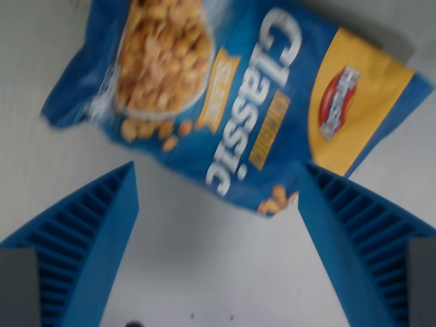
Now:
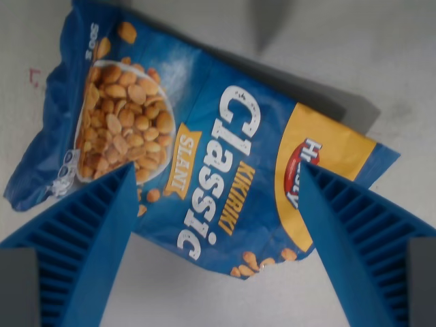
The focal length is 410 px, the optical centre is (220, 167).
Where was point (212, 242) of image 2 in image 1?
[241, 177]
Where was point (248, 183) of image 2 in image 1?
[282, 115]
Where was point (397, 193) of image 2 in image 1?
[426, 136]
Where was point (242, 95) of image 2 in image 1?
[284, 18]
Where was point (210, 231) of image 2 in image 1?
[240, 166]
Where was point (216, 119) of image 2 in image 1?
[256, 44]
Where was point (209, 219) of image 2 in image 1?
[240, 153]
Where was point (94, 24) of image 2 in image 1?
out of view
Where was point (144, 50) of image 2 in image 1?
out of view
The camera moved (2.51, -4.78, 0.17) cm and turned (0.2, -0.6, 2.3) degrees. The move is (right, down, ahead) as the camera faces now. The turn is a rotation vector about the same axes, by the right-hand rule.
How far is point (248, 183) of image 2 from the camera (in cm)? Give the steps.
Same point in image 1: (282, 115)
Lens distortion: small
Corrected for the turn = (282, 115) rotated by (-0.2, 0.6, -2.3) degrees = (284, 114)
Disparity in y = 114 − 183 = -69 px
Pixels from centre = 114 − 167 = -53 px
Depth = (focal length × move down − pixels from centre × move ahead) ÷ disparity = (410 × (-4.78) − (-53) × 0.17) ÷ (-69) = (-1959.8 − (-9.01)) ÷ (-69) = -1950.79 ÷ (-69) = 28.3 cm
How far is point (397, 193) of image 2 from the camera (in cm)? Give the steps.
Same point in image 1: (426, 136)
Lens distortion: small
Corrected for the turn = (426, 136) rotated by (-0.2, 0.6, -2.3) degrees = (430, 129)
Disparity in y = 129 − 193 = -64 px
Pixels from centre = 129 − 167 = -38 px
Depth = (focal length × move down − pixels from centre × move ahead) ÷ disparity = (410 × (-4.78) − (-38) × 0.17) ÷ (-64) = (-1959.8 − (-6.46)) ÷ (-64) = -1953.34 ÷ (-64) = 30.5 cm
